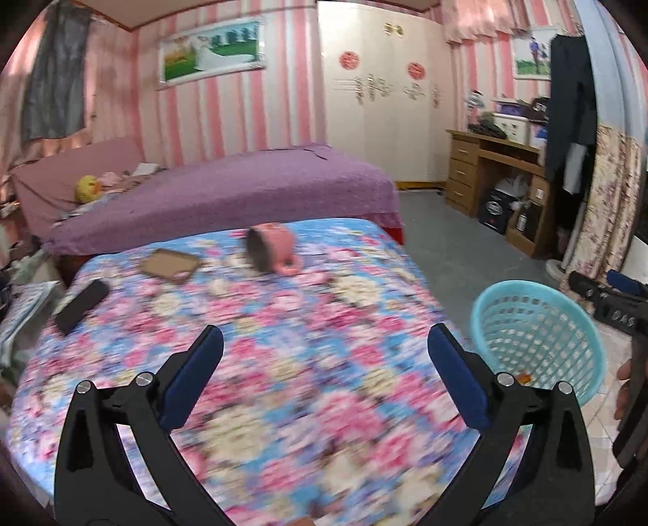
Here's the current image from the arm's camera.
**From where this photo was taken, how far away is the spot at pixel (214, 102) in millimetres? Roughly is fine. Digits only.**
2275

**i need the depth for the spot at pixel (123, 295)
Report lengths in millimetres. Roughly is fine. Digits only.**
347

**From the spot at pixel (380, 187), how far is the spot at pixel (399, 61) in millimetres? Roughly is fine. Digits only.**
1986

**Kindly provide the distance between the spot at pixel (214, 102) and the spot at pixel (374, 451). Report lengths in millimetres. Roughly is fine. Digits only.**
3155

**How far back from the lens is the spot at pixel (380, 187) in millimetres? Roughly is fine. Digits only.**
1094

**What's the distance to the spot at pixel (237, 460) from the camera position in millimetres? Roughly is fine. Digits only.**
153

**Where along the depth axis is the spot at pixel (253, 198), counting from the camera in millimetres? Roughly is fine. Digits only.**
1006

